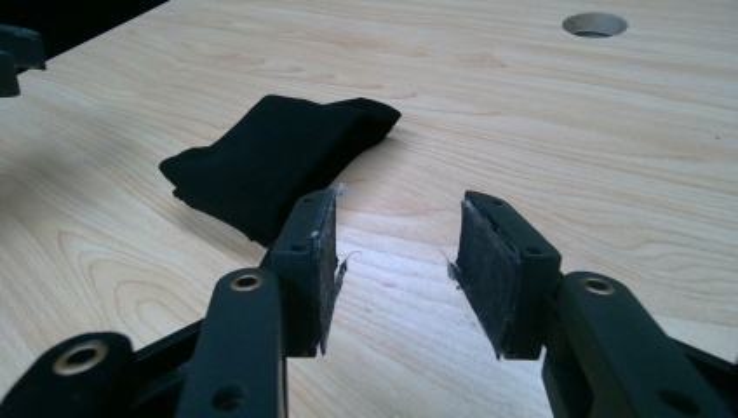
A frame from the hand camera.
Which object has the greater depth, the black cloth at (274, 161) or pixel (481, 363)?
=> The black cloth at (274, 161), it's more distant.
